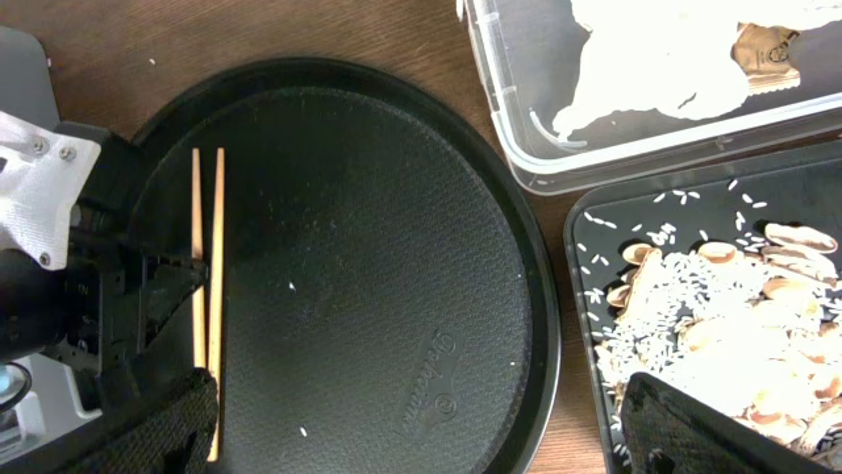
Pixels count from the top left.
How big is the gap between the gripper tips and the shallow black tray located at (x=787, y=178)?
256 mm.
